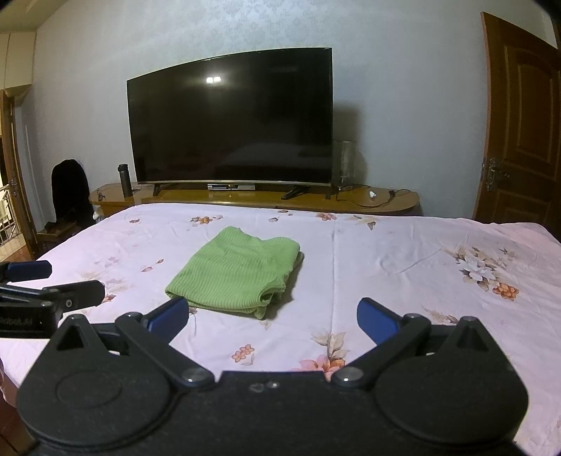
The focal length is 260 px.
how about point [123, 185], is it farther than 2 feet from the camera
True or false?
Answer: true
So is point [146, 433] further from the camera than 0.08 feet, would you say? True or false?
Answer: true
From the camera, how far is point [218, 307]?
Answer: ~1.4 feet
